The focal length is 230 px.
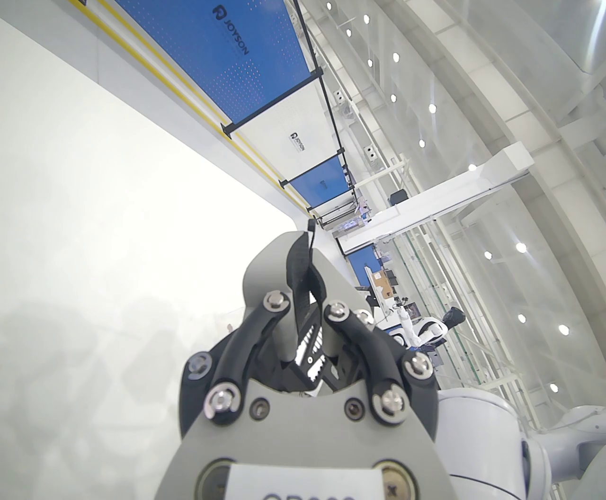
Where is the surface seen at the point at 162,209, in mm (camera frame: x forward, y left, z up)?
(302, 200, 55)

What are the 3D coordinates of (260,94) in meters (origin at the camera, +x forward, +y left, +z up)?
(2.170, 0.475, 1.524)

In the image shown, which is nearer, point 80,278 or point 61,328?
point 61,328

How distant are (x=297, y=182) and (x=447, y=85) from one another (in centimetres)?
364.5

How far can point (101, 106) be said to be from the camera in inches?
10.31

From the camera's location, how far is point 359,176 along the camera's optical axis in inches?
232.33

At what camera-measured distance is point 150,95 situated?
150.6 centimetres

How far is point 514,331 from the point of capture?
4.948m

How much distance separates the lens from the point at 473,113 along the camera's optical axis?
4.058m

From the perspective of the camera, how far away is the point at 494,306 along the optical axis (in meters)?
5.141

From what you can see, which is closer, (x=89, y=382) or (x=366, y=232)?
(x=89, y=382)

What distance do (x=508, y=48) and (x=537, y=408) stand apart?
7.098 m

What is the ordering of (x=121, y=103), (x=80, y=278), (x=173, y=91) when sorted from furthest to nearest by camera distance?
(x=173, y=91), (x=121, y=103), (x=80, y=278)

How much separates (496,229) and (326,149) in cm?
411.5

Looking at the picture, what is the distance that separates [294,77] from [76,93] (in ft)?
7.817

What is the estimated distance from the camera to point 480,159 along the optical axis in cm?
422.2

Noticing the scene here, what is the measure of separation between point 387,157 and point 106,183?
6664 millimetres

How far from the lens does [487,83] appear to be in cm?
355.3

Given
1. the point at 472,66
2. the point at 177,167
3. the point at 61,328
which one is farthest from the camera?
the point at 472,66

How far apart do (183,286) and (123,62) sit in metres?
1.899

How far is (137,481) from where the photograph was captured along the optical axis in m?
0.154

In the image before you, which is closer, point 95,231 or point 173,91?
point 95,231

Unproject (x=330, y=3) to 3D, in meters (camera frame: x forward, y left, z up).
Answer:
(5.223, -0.515, 6.166)
